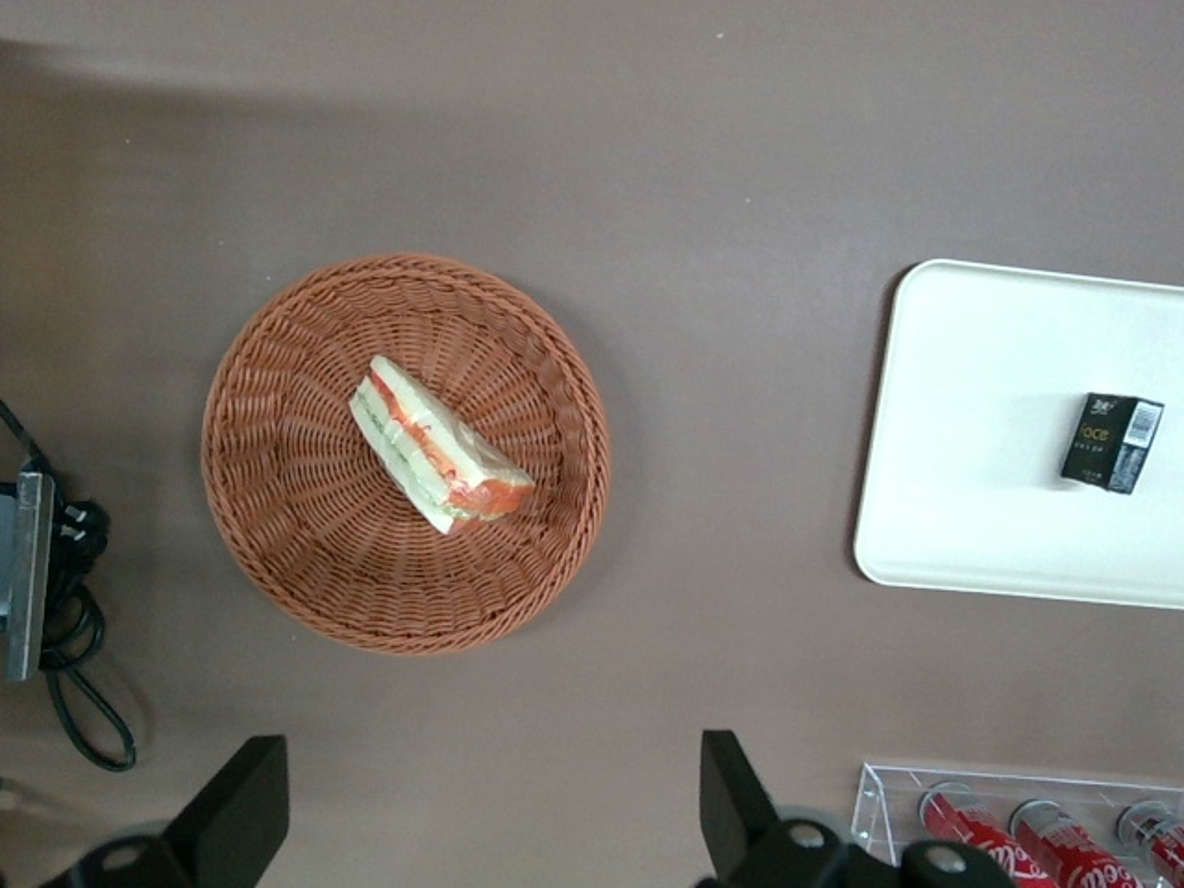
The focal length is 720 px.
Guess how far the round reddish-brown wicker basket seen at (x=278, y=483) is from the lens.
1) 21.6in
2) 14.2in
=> 1
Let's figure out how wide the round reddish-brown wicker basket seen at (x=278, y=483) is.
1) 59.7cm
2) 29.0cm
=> 2
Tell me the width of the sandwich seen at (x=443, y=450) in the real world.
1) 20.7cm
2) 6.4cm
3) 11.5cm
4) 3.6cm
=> 2
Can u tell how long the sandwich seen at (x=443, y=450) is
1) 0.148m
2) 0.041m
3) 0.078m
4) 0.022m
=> 1
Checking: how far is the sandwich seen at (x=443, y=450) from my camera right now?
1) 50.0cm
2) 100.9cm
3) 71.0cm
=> 1
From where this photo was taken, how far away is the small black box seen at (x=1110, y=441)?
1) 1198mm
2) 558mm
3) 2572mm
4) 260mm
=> 2
